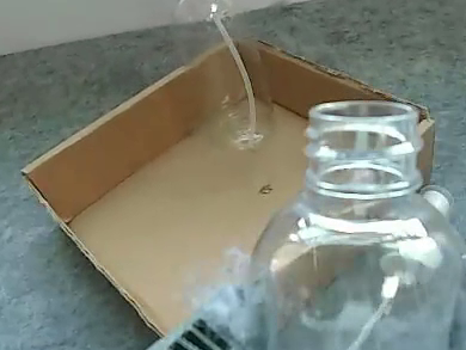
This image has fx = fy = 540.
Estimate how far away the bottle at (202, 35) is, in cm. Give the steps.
Real span ≈ 3.2 cm
Opposite edges: (181, 44), (240, 21)
Apparent span = √((240 - 181)² + (44 - 21)²) = 63 px
Distance = focal length × real span / apparent span = 540 × 3.2 / 63 = 27.4 cm
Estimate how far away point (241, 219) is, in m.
0.284
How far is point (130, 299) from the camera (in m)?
0.213
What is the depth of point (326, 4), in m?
0.422
